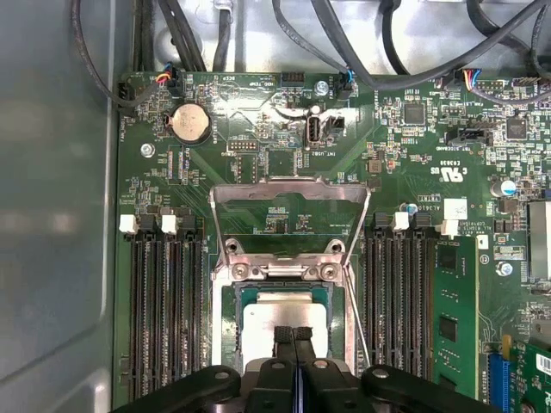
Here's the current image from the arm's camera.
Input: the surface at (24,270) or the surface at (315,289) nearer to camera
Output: the surface at (24,270)
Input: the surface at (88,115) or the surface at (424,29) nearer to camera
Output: the surface at (88,115)
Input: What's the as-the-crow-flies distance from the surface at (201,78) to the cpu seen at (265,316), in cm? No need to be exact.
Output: About 13 cm.
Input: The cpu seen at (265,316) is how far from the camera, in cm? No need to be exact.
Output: Maybe 17 cm.
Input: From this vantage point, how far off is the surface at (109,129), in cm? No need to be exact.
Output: Looks like 18 cm.
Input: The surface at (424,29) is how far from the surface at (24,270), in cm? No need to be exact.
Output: I get 24 cm.
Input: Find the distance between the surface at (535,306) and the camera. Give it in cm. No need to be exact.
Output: It's roughly 18 cm from the lens.
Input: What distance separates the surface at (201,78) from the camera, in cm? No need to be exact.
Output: Around 19 cm.
